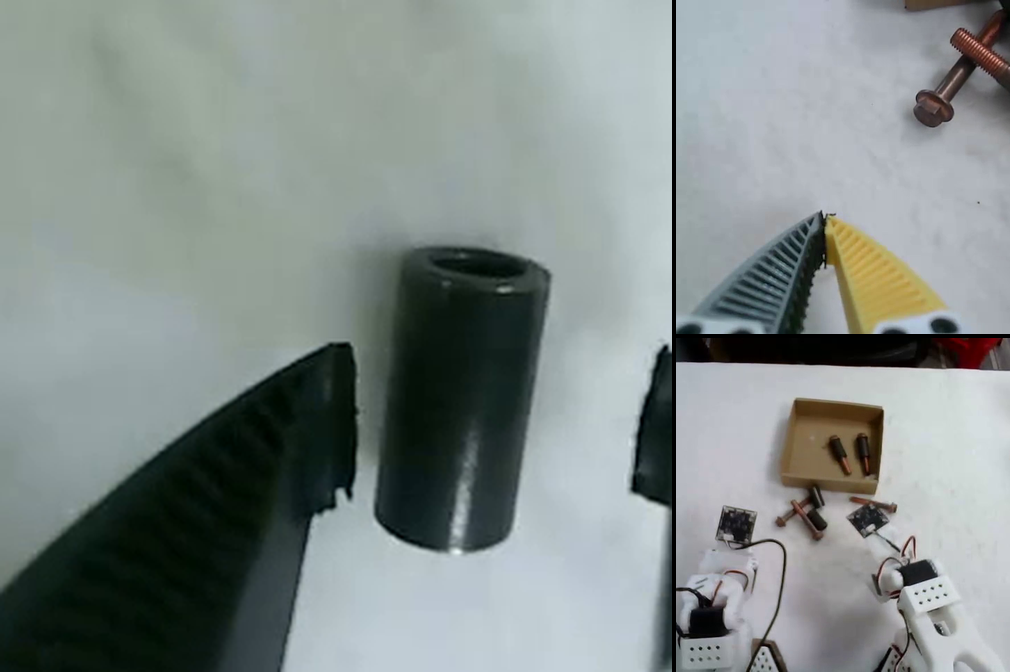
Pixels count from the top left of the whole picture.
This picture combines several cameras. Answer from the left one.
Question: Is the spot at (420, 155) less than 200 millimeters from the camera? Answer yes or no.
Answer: Yes

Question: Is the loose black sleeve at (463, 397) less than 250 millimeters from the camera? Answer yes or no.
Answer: Yes

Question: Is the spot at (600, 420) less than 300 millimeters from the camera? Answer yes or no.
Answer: Yes

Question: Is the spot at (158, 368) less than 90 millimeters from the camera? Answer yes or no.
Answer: No

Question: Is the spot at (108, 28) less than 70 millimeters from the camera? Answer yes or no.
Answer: No

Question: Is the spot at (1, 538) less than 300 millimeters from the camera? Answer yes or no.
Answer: Yes

